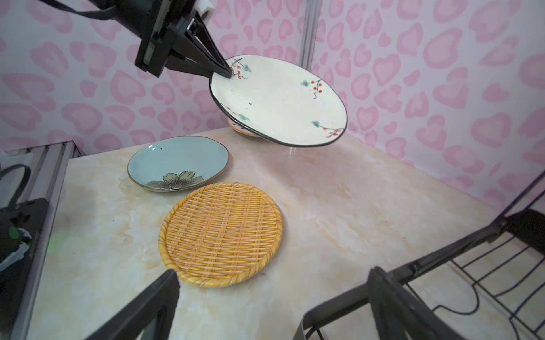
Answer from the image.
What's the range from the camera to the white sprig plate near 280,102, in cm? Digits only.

28.0

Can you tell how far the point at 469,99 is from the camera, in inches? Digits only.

16.1

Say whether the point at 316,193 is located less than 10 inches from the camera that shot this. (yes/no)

no

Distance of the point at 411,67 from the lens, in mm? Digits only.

479

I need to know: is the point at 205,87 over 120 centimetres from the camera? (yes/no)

no

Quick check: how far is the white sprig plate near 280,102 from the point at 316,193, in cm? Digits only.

19.3

